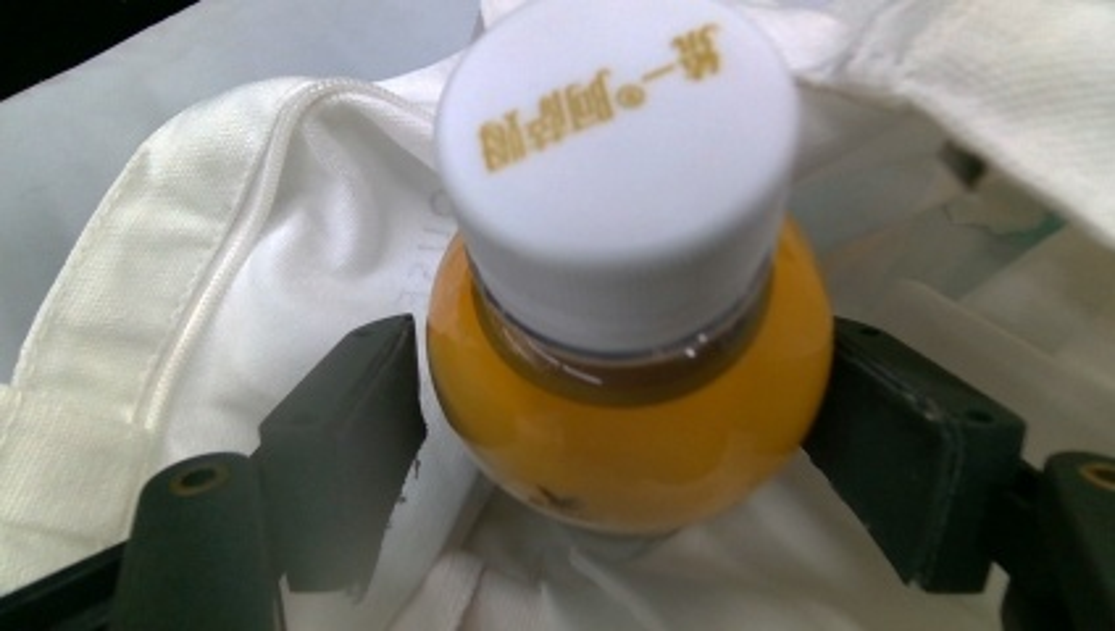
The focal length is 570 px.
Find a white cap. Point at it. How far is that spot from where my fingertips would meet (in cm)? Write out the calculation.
Where the fingertips would meet: pixel (601, 348), depth ≈ 11.2 cm
White cap: pixel (616, 119), depth ≈ 4.4 cm
Ahead = object depth - fingertip depth = 4.4 - 11.2 = -6.8 cm
Right of the fingertips ≈ -0.4 cm
Down from the fingertips ≈ -2.1 cm
Total distance = sqrt(ahead^2 + right^2 + down^2) = sqrt((-6.8)^2 + (-0.4)^2 + (-2.1)^2) = 7.1 cm
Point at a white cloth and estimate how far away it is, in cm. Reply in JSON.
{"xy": [269, 230], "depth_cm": 14.2}
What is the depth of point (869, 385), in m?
0.08
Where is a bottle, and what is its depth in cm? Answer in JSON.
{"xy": [629, 324], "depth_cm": 4.9}
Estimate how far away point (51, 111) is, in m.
0.29
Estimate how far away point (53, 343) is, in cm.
11.5
